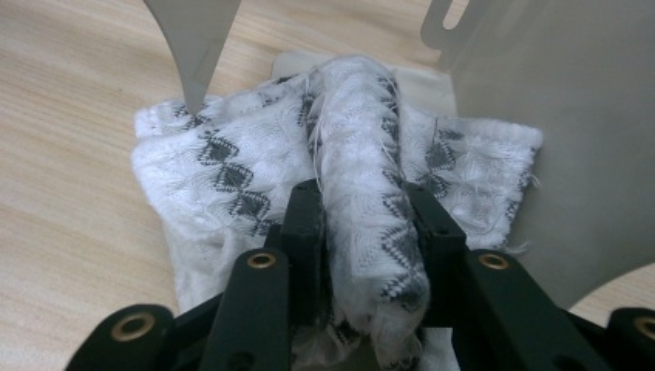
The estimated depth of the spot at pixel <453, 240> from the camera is 7 cm.
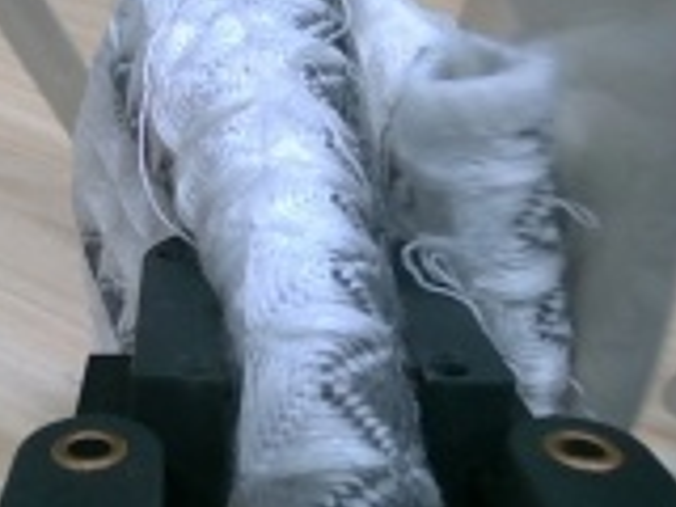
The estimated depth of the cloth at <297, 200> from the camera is 8 cm.
